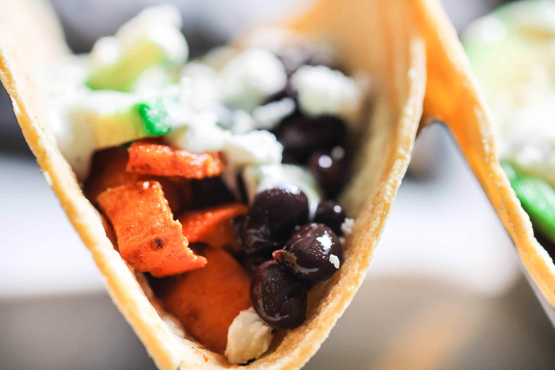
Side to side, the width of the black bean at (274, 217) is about 0.008 m.
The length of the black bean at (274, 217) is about 0.013 m.
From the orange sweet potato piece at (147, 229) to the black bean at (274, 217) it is 0.020 m.
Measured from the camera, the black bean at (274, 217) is 0.084 m away.
